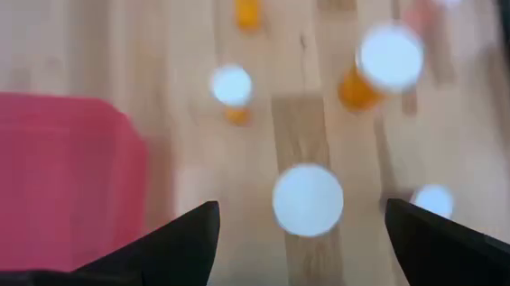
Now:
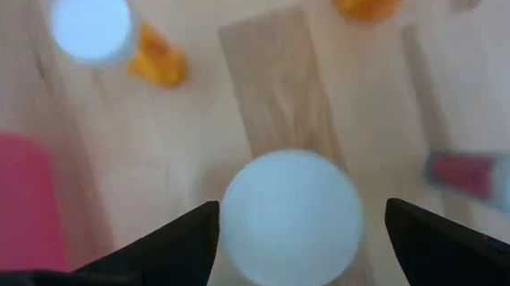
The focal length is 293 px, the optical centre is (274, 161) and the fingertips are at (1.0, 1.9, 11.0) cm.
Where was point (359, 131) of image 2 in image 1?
[344, 171]
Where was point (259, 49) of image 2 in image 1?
[293, 114]
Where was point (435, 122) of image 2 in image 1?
[389, 174]
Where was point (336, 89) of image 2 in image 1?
[334, 146]
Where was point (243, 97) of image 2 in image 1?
[278, 140]
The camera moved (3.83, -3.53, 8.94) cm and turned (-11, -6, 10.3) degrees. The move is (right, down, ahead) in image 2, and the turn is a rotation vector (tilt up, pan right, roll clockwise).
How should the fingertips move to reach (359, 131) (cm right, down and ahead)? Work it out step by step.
Same point in image 1: (344, 171)
Lens distortion: small
Without the rotation = (344, 171) rotated by (11, 6, -10.3) degrees = (374, 98)
Parallax in y = 98 - 131 = -33 px
Pixels from centre = 98 - 161 = -63 px
Depth = (focal length * move down - pixels from centre * move ahead) / parallax = (293 * (-3.53) - (-63) * 8.94) / (-33) = (-1034.29 - (-563.22)) / (-33) = -471.07 / (-33) = 14.3 cm
Right of the camera = (x - centre x) * depth / focal length = (359 - 274) * 14.3 / 293 = 4.1 cm
Down from the camera = (y - centre y) * depth / focal length = (131 - 161) * 14.3 / 293 = -1.5 cm
Offset = (right, down, depth) - fingertips = (4.1, -1.5, 14.3) - (1.0, 1.9, 11.0) = (3.1, -3.4, 3.3) cm
Between the fingers? no
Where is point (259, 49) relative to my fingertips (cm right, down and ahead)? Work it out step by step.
Same point in image 1: (293, 114)
Lens distortion: small
Without the rotation = (293, 114) rotated by (11, 6, -10.3) degrees = (311, 47)
Parallax in x = 311 - 259 = 52 px
Pixels from centre = 311 - 274 = 37 px
Depth = (focal length * move right - pixels from centre * move ahead) / parallax = (293 * 3.83 - 37 * 8.94) / 52 = (1122.19 - 330.78) / 52 = 791.41 / 52 = 15.2 cm
Right of the camera = (x - centre x) * depth / focal length = (259 - 274) * 15.2 / 293 = -0.8 cm
Down from the camera = (y - centre y) * depth / focal length = (49 - 161) * 15.2 / 293 = -5.8 cm
Offset = (right, down, depth) - fingertips = (-0.8, -5.8, 15.2) - (1.0, 1.9, 11.0) = (-1.8, -7.7, 4.2) cm
Between the fingers? no
